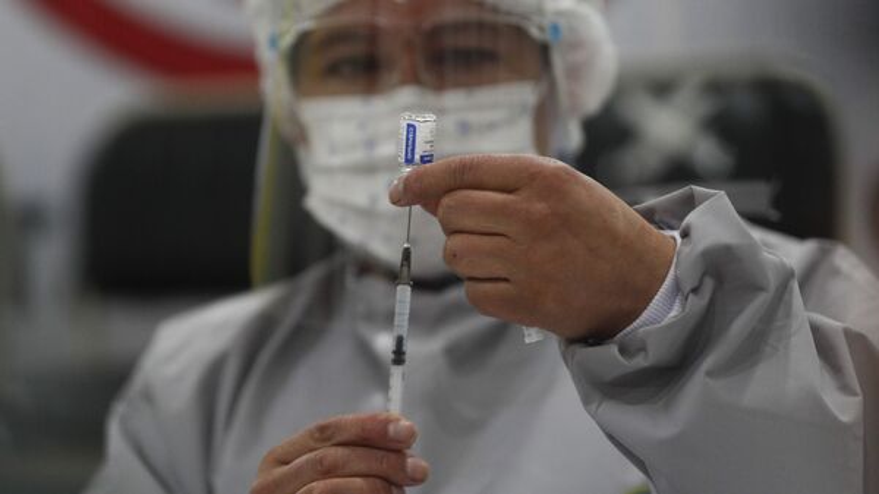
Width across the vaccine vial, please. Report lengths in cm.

1.6

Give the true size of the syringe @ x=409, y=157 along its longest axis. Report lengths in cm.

13.5

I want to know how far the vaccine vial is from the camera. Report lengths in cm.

71.3

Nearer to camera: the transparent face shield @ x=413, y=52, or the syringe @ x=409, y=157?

syringe

